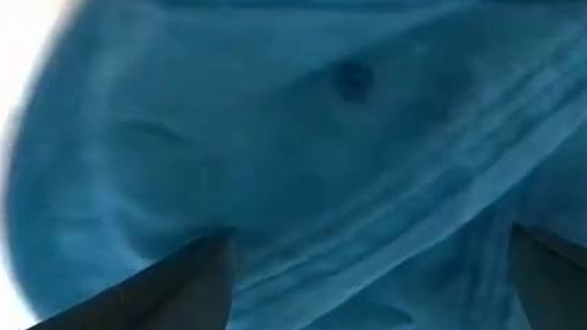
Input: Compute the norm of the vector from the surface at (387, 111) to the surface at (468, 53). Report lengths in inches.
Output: 0.9 in
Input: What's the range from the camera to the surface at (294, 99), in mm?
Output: 121 mm
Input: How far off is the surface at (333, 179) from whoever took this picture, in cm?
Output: 11.9 cm
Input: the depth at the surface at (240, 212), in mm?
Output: 128 mm
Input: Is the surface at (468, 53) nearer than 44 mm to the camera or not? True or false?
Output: false
